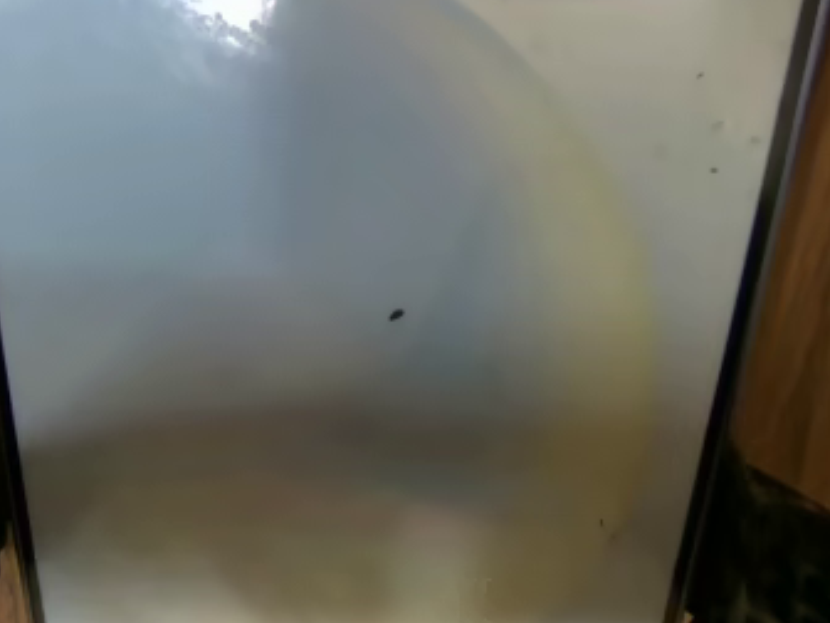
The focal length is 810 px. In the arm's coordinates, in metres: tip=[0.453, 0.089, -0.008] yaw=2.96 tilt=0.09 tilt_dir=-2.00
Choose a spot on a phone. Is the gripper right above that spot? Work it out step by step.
Phone: pixel (381, 16)
Going straight down, the gripper lands at: (345, 498)
Gap right in the picture ≈ 0.003 m
Gap up in the picture ≈ 0.056 m
Picture right, in the arm's axes = (cos(yaw), sin(yaw)) = (cos(2.96), sin(2.96)) = (-0.984, 0.181)
Picture up, in the arm's axes = (-sin(yaw), cos(yaw)) = (-0.181, -0.984)
Move = gap right × picture right + gap up × picture up = 0.003 × (-0.984, 0.181) + 0.056 × (-0.181, -0.984) = (-0.013, -0.055) m
New position = tip + move = (0.453, 0.089) + (-0.013, -0.055) = (0.440, 0.034) m
Length of the move = √((-0.013)² + (-0.055)²) = 0.057 m
Lined up (within 0.02 m)? 0.057 ≥ 0.02, so no
